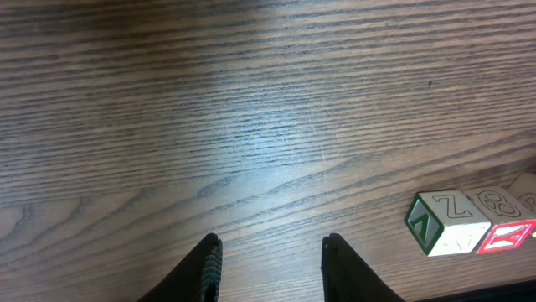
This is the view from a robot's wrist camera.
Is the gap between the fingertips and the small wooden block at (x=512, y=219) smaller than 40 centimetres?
Yes.

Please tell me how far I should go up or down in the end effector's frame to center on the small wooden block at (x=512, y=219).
Down: 3.7 centimetres.

